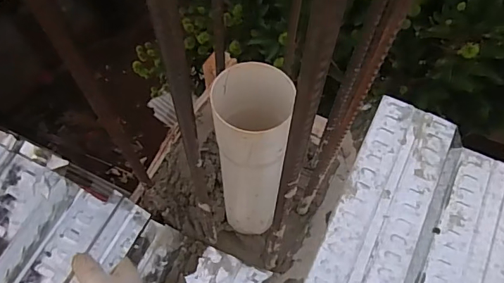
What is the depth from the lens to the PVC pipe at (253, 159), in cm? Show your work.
Opposite edges: (265, 63), (235, 231)
True size across the view: about 20.6 cm
Apparent size = sqrt((265 - 235)^2 + (231 - 63)^2) = 171 px
Focal length: about 440 px
Distance from the camera = focal length * true size / apparent size = 440 * 20.6 / 171 = 53.0 cm
